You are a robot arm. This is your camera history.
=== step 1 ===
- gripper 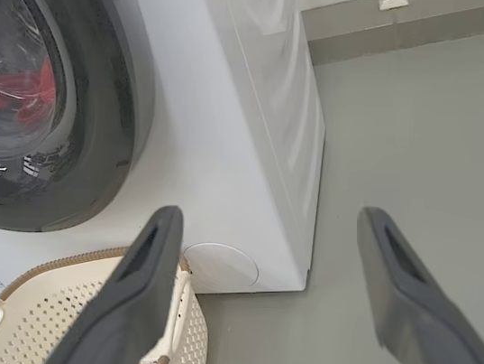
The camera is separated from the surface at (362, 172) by 0.760 m.
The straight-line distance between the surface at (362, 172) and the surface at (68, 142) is 0.492 m.
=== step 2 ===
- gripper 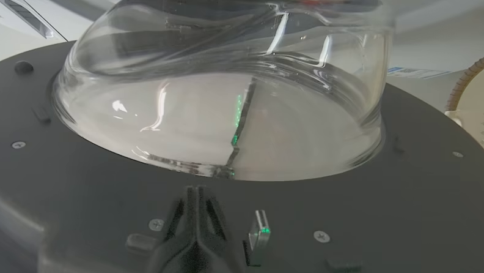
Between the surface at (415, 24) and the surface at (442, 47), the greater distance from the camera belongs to the surface at (442, 47).
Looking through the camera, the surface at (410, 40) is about 0.427 m away.
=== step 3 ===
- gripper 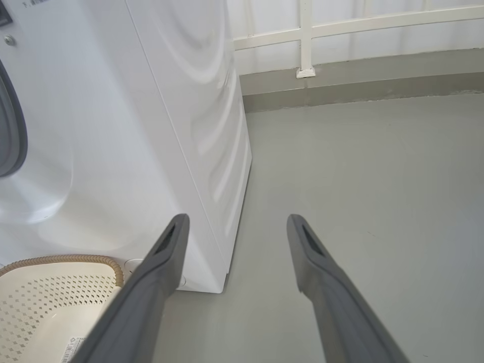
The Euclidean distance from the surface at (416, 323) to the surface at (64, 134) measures 0.504 m.
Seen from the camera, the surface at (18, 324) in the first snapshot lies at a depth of 0.605 m.
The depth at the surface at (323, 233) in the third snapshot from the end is 0.683 m.
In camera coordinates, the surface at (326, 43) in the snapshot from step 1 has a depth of 1.067 m.
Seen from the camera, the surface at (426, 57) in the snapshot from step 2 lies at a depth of 0.498 m.
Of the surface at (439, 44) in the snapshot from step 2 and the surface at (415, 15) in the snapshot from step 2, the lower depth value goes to the surface at (415, 15) in the snapshot from step 2.
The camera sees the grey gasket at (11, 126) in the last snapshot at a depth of 0.245 m.
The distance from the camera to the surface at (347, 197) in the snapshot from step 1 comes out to 0.722 m.
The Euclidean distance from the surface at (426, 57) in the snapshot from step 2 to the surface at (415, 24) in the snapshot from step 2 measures 0.139 m.
